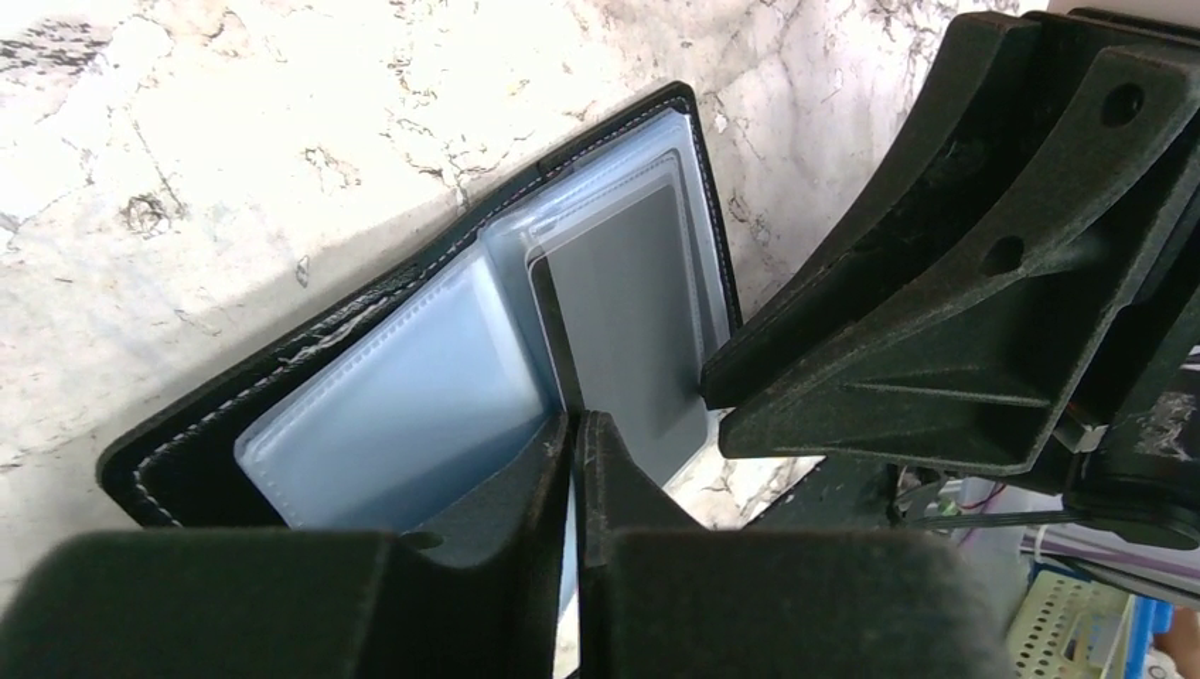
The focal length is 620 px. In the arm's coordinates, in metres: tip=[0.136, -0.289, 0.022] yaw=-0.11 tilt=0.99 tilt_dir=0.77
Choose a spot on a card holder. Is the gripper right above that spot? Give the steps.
Card holder: pixel (360, 453)
Spot straight below the gripper: (540, 412)
Gap right in the image ≈ -0.051 m
Gap up in the image ≈ 0.003 m
Image right, in the arm's axes = (cos(yaw), sin(yaw)) = (cos(-0.11), sin(-0.11)) = (0.994, -0.110)
Image up, in the arm's axes = (-sin(yaw), cos(yaw)) = (0.110, 0.994)
Move = gap right · image right + gap up · image up = -0.051 · (0.994, -0.110) + 0.003 · (0.110, 0.994) = (-0.050, 0.009) m
New position = tip + move = (0.136, -0.289) + (-0.050, 0.009) = (0.086, -0.280) m
Length of the move = √((-0.050)² + 0.009²) = 0.051 m
Lined up (within 0.02 m)? 0.051 ≥ 0.02, so no
